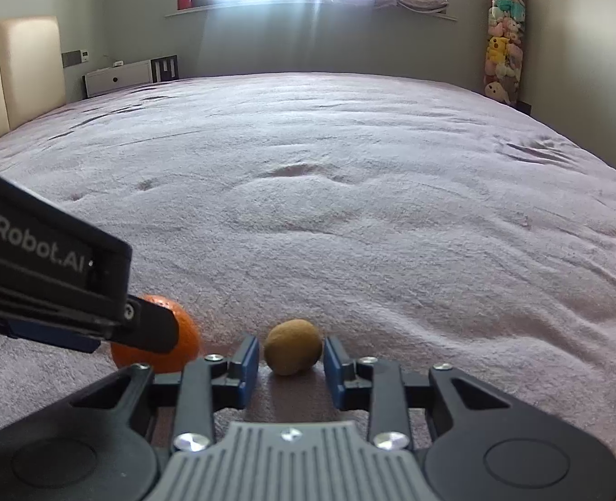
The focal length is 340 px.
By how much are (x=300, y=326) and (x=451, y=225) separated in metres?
0.17

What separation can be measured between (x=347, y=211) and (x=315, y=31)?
1.96 meters

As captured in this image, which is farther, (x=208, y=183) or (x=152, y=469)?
(x=208, y=183)

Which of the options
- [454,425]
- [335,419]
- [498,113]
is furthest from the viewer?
[498,113]

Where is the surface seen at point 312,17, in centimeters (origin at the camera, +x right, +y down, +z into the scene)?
(4.7, -141.1, 171.2)

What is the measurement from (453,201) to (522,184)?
14.6 cm

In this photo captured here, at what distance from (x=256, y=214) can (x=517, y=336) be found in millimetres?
217

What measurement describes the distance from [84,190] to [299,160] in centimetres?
27.2

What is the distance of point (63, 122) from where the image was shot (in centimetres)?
83.1

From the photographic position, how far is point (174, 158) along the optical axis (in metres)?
0.42

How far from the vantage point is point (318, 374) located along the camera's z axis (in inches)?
6.09

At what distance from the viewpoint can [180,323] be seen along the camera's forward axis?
0.479ft

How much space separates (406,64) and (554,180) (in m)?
1.84

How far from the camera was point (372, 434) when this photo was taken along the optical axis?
6.0cm

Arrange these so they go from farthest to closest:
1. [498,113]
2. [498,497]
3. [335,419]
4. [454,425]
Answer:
[498,113] → [335,419] → [454,425] → [498,497]

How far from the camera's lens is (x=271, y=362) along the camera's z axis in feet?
0.49

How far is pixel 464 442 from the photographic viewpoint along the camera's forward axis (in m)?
0.05

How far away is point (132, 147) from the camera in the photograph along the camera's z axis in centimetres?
48.8

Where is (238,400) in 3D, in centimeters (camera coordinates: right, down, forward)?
(-2.0, 4.4, 9.1)

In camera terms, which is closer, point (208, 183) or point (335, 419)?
point (335, 419)

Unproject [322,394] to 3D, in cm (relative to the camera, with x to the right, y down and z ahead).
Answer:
(0.7, 6.5, 14.6)

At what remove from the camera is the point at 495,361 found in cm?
15.3
